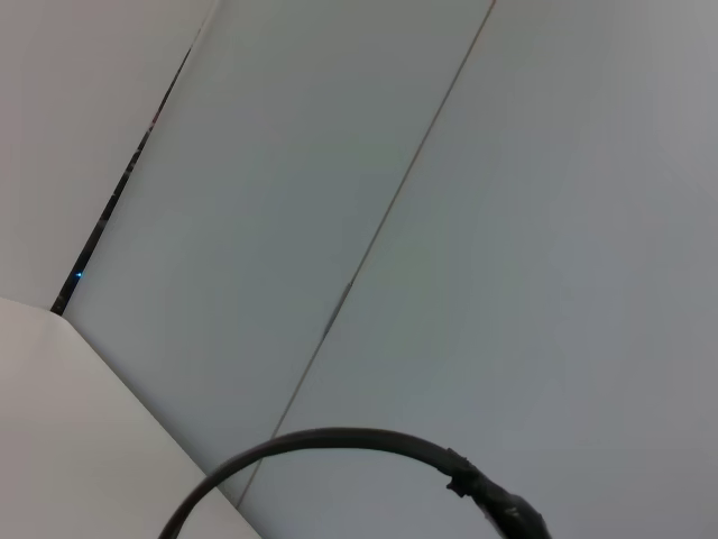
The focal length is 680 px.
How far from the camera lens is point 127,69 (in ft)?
2.414

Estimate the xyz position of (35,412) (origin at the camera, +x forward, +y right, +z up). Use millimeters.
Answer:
(527, -254, -109)

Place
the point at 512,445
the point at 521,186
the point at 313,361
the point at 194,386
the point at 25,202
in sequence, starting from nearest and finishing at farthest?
the point at 512,445, the point at 521,186, the point at 313,361, the point at 194,386, the point at 25,202

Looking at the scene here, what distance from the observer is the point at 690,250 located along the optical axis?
38.6 centimetres

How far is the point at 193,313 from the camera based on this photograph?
25.64 inches

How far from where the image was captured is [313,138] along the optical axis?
24.00 inches

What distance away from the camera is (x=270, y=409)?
555 mm

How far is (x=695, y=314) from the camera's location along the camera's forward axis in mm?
375

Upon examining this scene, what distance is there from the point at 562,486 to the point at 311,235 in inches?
11.41

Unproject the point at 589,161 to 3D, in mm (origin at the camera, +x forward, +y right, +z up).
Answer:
(438, 143, 70)

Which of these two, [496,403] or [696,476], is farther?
[496,403]

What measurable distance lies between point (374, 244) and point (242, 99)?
0.256 m

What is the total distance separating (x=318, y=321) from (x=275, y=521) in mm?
155

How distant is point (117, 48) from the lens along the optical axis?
72.1 centimetres

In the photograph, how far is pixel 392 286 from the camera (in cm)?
51.1

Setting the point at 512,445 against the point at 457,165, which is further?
the point at 457,165

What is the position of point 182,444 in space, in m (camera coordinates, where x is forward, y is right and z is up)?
(0.610, -0.164, -0.155)

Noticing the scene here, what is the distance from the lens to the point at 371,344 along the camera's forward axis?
20.00 inches

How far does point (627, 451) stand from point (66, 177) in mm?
628

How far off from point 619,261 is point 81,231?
23.73 inches

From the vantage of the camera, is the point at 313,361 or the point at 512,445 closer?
the point at 512,445

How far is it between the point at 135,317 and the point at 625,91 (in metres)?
0.515

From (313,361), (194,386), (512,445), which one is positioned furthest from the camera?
(194,386)
